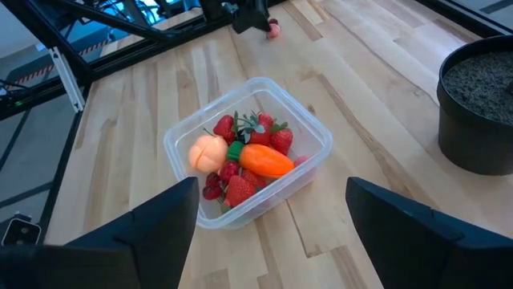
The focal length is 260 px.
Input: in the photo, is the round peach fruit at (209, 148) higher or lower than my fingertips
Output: higher
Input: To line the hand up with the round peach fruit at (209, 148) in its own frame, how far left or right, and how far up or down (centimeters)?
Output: left 7.2 centimeters, then down 7.0 centimeters
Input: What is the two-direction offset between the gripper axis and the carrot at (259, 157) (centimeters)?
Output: left 0.7 centimeters, then down 7.2 centimeters
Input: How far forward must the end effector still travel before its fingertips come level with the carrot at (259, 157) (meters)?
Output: 0.199 meters
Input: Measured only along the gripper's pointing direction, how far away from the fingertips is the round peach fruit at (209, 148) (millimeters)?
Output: 222 millimeters
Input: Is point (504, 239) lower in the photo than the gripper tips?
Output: yes
